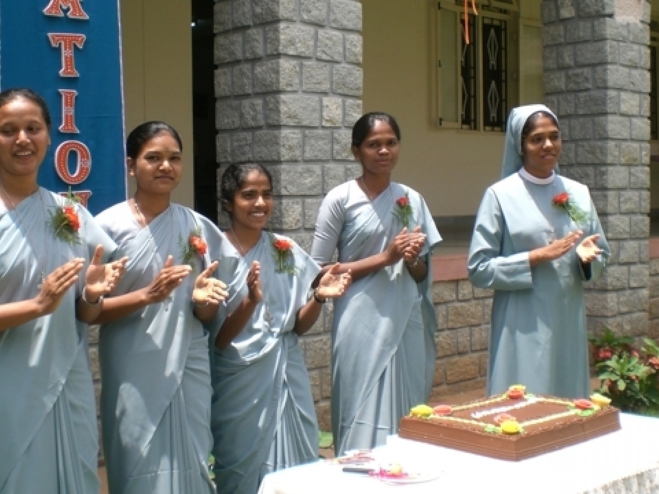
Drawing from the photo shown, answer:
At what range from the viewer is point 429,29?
11089mm

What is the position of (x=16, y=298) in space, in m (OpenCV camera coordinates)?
(-0.98, 0.16, 3.05)

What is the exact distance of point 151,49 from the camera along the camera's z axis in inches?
330

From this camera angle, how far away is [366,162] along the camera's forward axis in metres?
4.56

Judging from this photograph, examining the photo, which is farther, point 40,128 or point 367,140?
point 367,140

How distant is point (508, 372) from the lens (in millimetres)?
4622

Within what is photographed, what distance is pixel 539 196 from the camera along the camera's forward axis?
4.62m

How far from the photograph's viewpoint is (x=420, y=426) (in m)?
3.25

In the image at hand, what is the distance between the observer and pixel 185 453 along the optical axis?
364 cm

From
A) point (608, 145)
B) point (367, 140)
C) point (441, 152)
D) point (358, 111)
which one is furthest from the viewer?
point (441, 152)

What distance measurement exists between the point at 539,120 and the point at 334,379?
1517 millimetres

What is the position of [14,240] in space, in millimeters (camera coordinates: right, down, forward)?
(-989, -19, 3049)

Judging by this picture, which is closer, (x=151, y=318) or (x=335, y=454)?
(x=151, y=318)

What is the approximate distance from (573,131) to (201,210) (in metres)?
4.09

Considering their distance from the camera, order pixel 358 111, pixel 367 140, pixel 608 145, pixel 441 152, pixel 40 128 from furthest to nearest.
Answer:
pixel 441 152 > pixel 608 145 > pixel 358 111 > pixel 367 140 > pixel 40 128

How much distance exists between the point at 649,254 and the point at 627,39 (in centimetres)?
209

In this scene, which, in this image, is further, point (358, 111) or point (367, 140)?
point (358, 111)

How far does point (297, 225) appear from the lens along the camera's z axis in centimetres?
614

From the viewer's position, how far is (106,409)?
362cm

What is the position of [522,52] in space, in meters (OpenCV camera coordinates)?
(2.32, -2.35, 11.96)

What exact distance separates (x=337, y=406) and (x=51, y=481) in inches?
70.1

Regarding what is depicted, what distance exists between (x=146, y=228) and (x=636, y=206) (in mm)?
6101

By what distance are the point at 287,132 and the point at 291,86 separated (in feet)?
0.97
